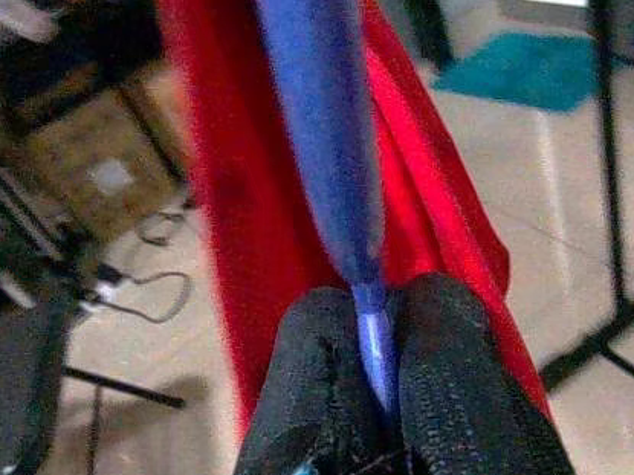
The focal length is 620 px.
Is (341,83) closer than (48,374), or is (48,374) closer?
(341,83)

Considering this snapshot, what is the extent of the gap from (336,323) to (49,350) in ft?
2.928

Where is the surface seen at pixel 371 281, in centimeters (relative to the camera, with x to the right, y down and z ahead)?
(0.6, 0.5, 6.7)

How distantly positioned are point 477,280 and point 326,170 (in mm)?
54

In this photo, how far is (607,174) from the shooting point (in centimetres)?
71.2

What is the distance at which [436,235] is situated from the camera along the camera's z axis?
115 millimetres

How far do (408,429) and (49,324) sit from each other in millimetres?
944

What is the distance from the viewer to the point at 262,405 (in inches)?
2.76

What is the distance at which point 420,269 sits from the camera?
0.380 ft

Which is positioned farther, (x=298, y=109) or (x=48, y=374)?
(x=48, y=374)

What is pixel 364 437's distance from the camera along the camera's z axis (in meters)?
0.063

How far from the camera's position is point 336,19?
2.20 inches

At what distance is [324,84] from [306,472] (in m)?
0.036

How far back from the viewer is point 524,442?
0.060 m

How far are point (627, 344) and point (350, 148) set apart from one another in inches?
41.77

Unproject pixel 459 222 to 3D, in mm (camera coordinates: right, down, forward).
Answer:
(25, -3, 110)

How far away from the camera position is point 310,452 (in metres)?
0.060

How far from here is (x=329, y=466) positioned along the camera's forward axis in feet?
0.193

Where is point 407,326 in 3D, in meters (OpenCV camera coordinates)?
(0.011, 0.011, 0.075)
